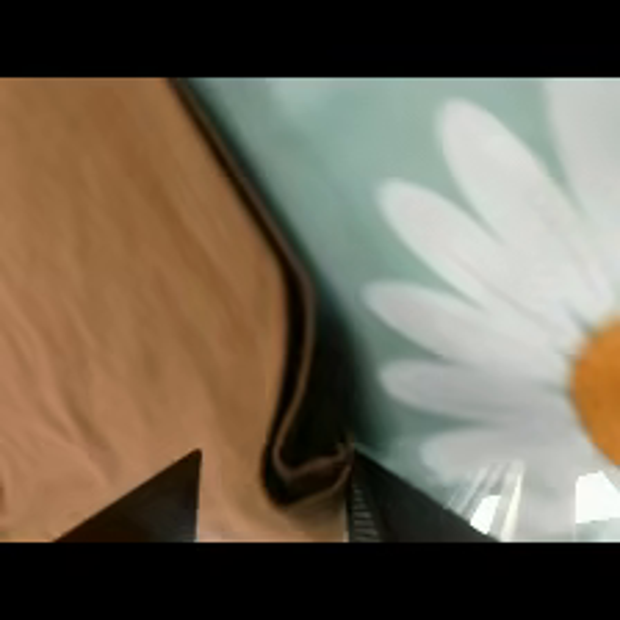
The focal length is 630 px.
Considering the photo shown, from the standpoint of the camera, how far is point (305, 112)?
0.130m

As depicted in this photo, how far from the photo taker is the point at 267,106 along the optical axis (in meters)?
0.134

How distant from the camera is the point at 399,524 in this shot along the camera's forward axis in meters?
0.146

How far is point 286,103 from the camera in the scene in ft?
0.431

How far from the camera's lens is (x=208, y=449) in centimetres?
20.1

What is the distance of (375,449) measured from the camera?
0.567 ft

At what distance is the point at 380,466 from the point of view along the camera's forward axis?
176 mm
